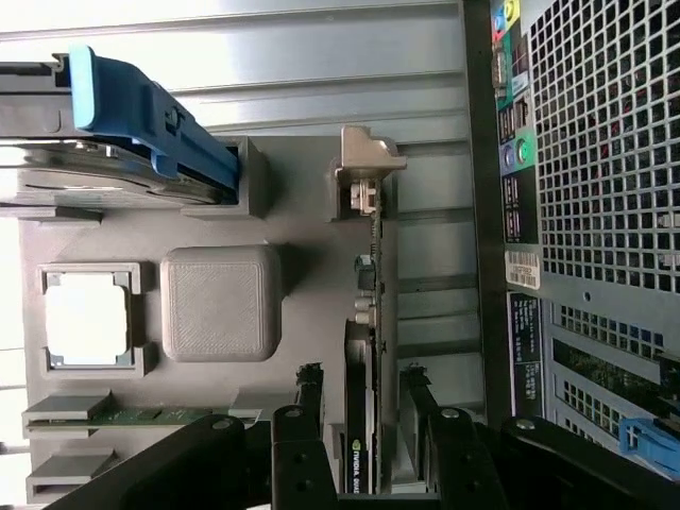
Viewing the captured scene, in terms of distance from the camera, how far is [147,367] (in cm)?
23.7

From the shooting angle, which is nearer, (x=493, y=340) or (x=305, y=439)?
(x=305, y=439)

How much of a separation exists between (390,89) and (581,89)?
111 millimetres

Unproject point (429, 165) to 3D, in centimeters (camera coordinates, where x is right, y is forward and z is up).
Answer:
(5.3, 24.5, 5.6)

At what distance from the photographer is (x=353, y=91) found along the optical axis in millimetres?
242

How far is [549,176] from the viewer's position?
0.181m

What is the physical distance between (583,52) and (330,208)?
0.395 feet

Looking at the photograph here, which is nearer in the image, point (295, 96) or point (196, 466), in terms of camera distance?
point (196, 466)

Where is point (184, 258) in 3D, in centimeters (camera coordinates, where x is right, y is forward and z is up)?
(-3.8, 10.3, 0.0)

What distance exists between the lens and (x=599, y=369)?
183 millimetres

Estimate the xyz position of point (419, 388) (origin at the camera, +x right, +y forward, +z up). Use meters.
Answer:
(0.025, 0.129, -0.040)

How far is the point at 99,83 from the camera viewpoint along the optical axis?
3.23 inches

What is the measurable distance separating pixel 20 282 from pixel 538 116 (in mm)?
292

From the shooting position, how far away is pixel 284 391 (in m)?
0.246

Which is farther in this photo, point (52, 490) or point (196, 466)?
point (52, 490)

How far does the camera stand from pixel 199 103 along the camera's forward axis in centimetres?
24.2

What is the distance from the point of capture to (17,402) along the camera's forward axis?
25.1cm

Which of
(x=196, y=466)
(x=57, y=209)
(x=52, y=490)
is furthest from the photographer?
(x=52, y=490)

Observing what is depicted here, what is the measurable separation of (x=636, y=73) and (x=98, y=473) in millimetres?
304

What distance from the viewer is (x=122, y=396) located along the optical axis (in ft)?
0.798

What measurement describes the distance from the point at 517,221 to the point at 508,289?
0.041 metres

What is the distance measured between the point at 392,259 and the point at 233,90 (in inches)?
5.31

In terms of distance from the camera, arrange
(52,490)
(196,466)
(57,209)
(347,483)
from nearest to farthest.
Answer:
(196,466) → (347,483) → (57,209) → (52,490)
